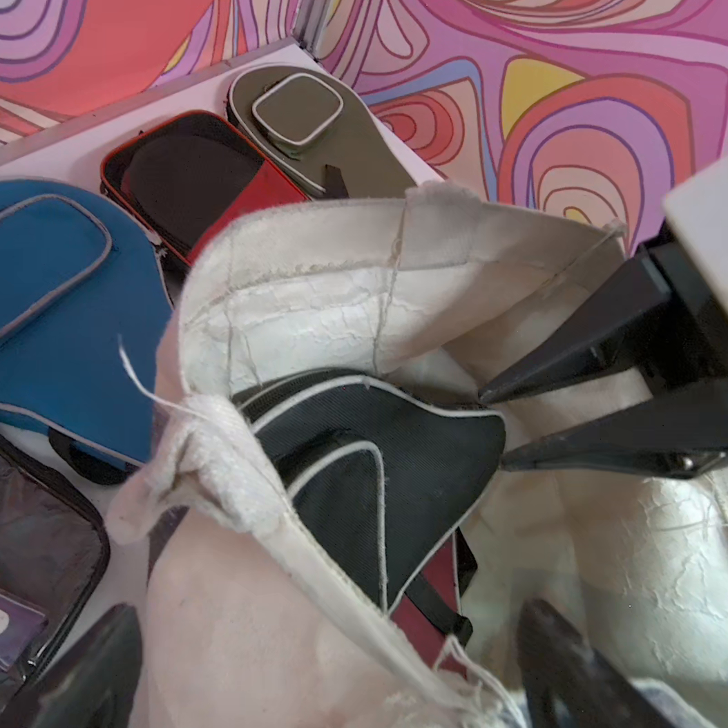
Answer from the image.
1. To put the black strap at (90,467) at the blue case at (16,277), which way in the frame must it move? Answer with up or down.
up
2. Does a 0.7 m forward stroke of the gripper carry the fingertips past the blue case at (16,277)? Write 1 for yes and 0 for no.
1
3. So, are my fingers currently left of the black strap at (90,467)? Write 1 for yes and 0 for no.
0
